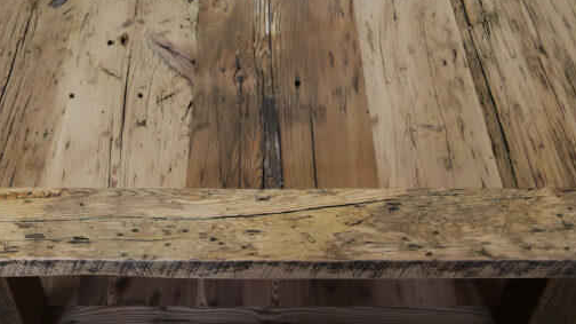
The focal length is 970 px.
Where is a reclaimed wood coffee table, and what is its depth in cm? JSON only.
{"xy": [276, 97], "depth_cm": 128.7}
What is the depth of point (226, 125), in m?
1.254
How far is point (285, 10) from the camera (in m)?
1.408
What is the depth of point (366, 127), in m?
1.254
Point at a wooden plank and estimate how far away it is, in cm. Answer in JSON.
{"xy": [282, 235], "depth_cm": 114.0}
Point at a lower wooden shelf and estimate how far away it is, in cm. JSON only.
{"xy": [269, 315], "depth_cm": 141.4}
